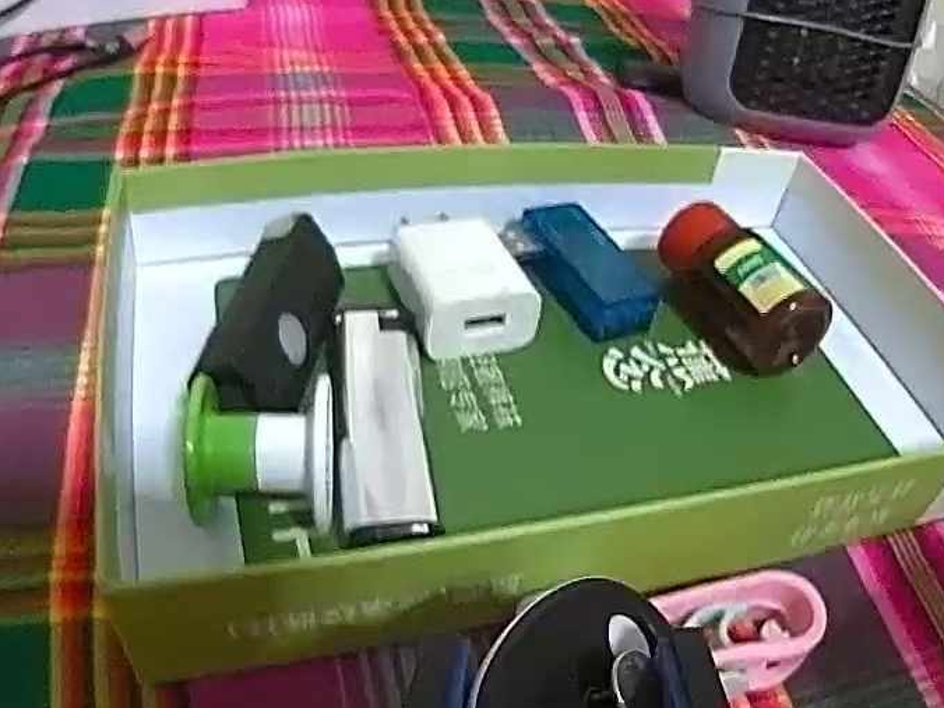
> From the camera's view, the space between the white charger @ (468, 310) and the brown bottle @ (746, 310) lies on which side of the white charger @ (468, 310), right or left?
right
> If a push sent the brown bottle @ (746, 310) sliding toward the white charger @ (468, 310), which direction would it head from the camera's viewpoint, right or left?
left
